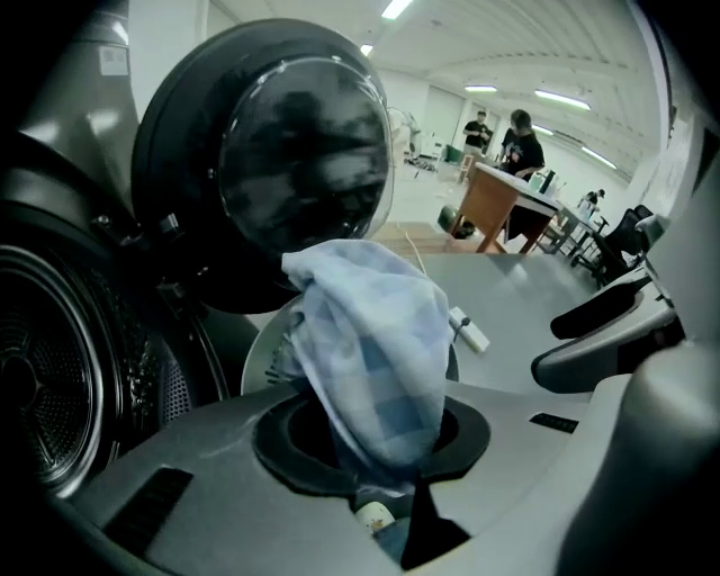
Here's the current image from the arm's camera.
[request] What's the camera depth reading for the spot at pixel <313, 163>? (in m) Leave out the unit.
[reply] 0.179
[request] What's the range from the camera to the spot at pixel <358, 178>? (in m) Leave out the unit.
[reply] 0.261
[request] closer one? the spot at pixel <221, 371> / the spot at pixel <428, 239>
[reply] spot at pixel <221, 371>
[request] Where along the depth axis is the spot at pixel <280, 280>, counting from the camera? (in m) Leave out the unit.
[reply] 0.217
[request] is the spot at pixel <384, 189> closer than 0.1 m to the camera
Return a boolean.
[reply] false
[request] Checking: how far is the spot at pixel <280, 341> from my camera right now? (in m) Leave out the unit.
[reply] 0.308
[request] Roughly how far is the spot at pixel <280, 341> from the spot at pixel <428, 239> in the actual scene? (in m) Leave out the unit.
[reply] 1.198
